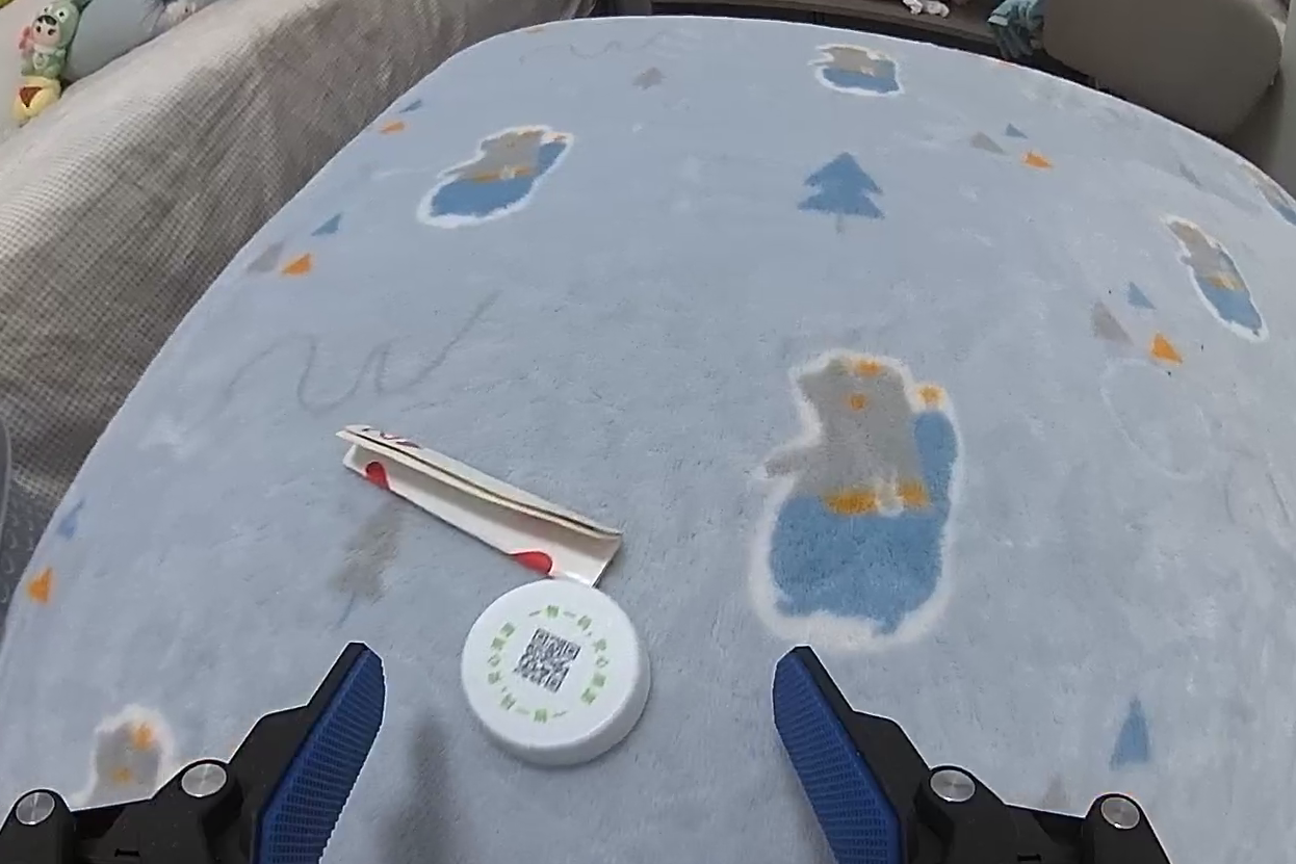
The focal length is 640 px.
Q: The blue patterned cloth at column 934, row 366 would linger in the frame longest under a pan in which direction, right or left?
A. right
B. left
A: A.
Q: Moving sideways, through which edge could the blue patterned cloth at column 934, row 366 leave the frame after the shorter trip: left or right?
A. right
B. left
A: A.
